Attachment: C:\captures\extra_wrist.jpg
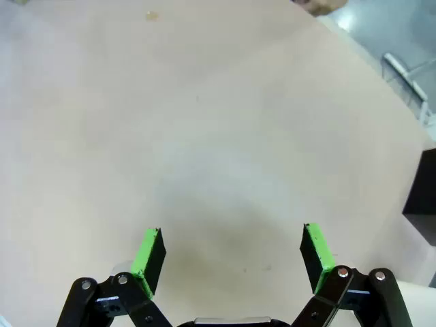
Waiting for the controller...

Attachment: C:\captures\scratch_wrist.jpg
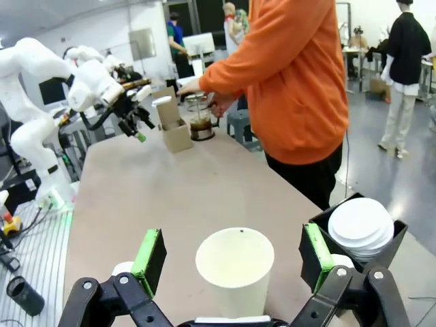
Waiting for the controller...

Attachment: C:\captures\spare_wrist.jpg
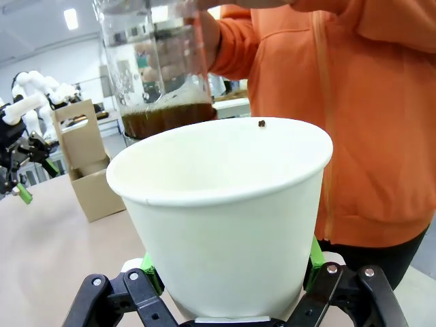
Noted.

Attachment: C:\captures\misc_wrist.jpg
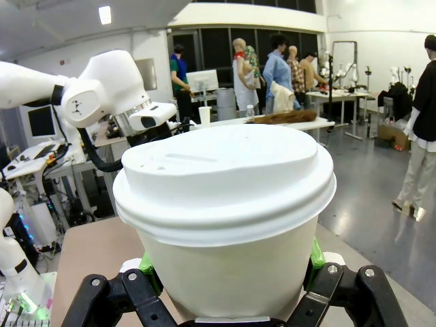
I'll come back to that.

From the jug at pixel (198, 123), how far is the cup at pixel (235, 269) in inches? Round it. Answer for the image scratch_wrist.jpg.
From the jug at pixel (198, 123) to the cup at pixel (235, 269) it is 30 inches.
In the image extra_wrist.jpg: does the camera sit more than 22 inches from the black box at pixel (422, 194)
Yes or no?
no
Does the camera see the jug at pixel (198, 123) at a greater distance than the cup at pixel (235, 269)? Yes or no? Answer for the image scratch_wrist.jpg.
yes
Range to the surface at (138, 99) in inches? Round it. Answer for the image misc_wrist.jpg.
The photo places the surface at (138, 99) at a depth of 18 inches.
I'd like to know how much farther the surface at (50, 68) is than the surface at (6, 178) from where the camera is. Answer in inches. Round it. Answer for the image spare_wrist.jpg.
The surface at (50, 68) sits deeper in the scene than the surface at (6, 178), by 170 inches.
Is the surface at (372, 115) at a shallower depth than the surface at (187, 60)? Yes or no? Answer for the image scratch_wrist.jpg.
yes
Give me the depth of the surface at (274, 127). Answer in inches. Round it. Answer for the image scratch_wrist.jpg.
The distance between the lens and the surface at (274, 127) is 29 inches.
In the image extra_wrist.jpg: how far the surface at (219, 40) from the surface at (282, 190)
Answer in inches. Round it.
distance from the surface at (219, 40) to the surface at (282, 190) is roughly 7 inches
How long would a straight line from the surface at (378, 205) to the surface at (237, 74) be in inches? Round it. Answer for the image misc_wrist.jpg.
The estimated distance from the surface at (237, 74) to the surface at (378, 205) is 90 inches.
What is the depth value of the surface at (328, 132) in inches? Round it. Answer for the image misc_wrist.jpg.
The depth of the surface at (328, 132) is 179 inches.
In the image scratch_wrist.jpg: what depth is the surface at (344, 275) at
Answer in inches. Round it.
From where the picture was taken, the surface at (344, 275) is about 3 inches away.
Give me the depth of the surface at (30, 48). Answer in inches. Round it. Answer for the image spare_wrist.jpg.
From where the picture was taken, the surface at (30, 48) is about 150 inches away.
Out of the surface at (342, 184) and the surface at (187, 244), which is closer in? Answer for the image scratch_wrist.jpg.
For the surface at (342, 184) versus the surface at (187, 244), closer to the camera is the surface at (187, 244).
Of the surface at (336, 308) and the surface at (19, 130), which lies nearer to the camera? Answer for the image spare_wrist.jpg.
From the camera's viewpoint, the closer of the surface at (336, 308) and the surface at (19, 130) is the surface at (336, 308).
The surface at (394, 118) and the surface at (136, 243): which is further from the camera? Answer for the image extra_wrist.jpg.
Measured from the camera, the farther of the surface at (394, 118) and the surface at (136, 243) is the surface at (394, 118).
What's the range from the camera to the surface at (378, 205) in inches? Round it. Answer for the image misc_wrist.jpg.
The camera is separated from the surface at (378, 205) by 88 inches.
